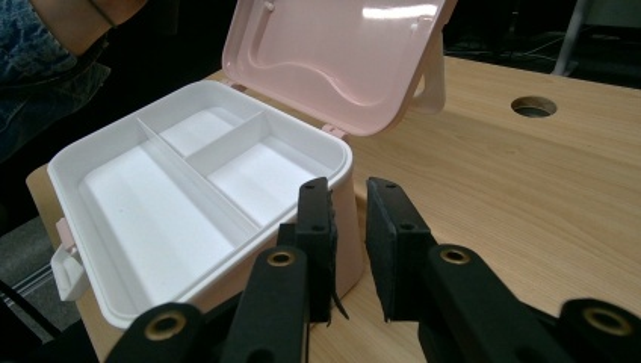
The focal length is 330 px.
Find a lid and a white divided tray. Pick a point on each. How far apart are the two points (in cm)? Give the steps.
Lid: at (330, 56), depth ~ 29.6 cm
White divided tray: at (177, 185), depth ~ 25.5 cm
Gap in the image plane ~ 16.7 cm
Depth gap = 29.6 - 25.5 = 4.1 cm
Total distance = sqrt(gap in the image plane**2 + depth gap**2) = sqrt(16.7**2 + 4.1**2) = 17.2 cm
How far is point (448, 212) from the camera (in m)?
0.32
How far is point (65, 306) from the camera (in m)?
1.12
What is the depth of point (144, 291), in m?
0.19
